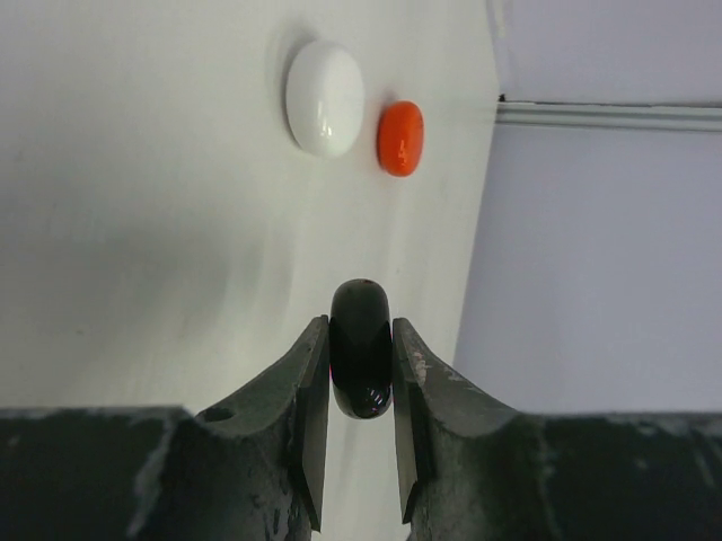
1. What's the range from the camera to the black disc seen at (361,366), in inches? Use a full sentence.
The depth of the black disc seen at (361,366) is 5.5 in.
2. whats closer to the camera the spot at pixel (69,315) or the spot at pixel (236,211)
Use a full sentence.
Between the spot at pixel (69,315) and the spot at pixel (236,211), the one that comes first in depth is the spot at pixel (69,315).
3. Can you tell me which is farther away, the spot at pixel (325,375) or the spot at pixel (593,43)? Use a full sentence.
Seen from the camera, of the spot at pixel (325,375) and the spot at pixel (593,43) the further one is the spot at pixel (593,43).
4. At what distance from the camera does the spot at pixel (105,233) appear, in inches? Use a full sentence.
By my estimate, the spot at pixel (105,233) is 4.7 in from the camera.
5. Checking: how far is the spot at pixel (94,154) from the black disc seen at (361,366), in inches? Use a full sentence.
distance from the spot at pixel (94,154) to the black disc seen at (361,366) is roughly 3.8 in
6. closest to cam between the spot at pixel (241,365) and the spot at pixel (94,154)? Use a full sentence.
Comparing how far the spot at pixel (241,365) and the spot at pixel (94,154) are from the camera, the nearer is the spot at pixel (94,154).
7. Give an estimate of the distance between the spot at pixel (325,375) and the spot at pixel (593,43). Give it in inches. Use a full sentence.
distance from the spot at pixel (325,375) to the spot at pixel (593,43) is roughly 24.9 in
